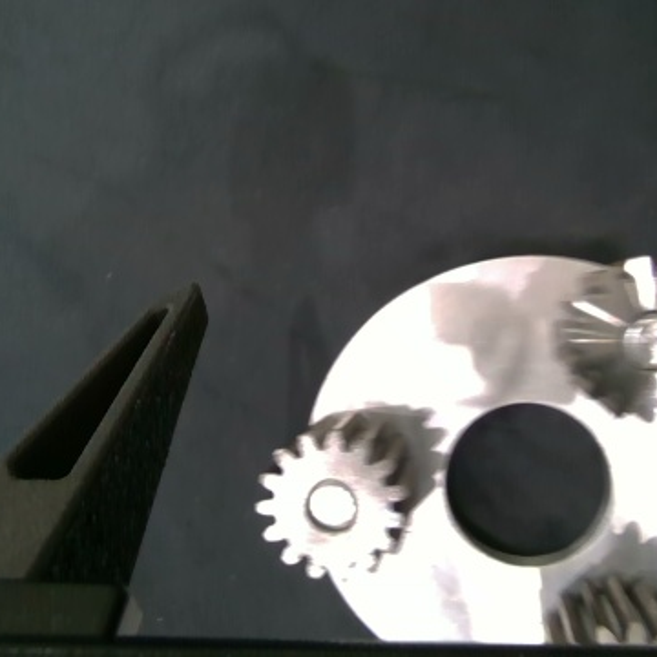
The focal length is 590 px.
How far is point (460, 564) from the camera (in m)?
0.18
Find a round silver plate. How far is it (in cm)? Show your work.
Location: (451, 356)
Edge pixels: (500, 260), (550, 611)
Apparent span = √((550 - 500)² + (611 - 260)²) = 355 px
Real span ≈ 10.8 cm
Distance from the camera = focal length × real span / apparent span = 590 × 10.8 / 355 = 17.9 cm
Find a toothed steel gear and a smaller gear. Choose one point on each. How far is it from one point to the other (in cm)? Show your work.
Toothed steel gear: at (610, 329), depth ≈ 17.2 cm
Smaller gear: at (338, 490), depth ≈ 16.2 cm
Gap across the image ≈ 9.0 cm
Depth gap = 17.2 - 16.2 = 1.0 cm
Total distance = √(gap across the image² + depth gap²) = √(9.0² + 1.0²) = 9.1 cm
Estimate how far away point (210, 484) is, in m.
0.20
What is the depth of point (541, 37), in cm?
17.8
